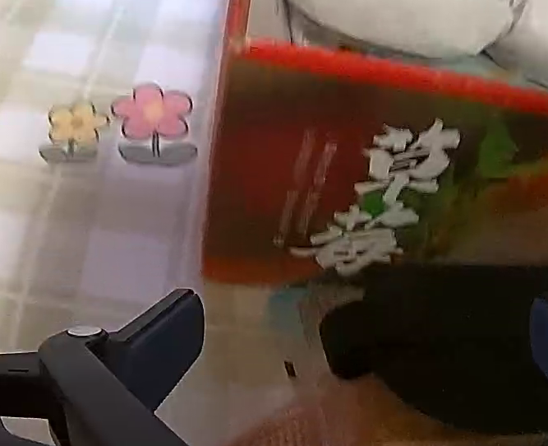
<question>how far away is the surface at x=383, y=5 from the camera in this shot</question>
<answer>10.7 in from the camera.</answer>
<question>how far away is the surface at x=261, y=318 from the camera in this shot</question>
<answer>10.0 in from the camera.</answer>
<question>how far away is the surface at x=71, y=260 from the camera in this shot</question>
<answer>10.1 in from the camera.</answer>
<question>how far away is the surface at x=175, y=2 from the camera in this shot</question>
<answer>14.3 in from the camera.</answer>
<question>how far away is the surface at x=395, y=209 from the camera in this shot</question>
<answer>8.3 in from the camera.</answer>
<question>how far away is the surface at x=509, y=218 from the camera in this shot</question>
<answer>8.3 in from the camera.</answer>
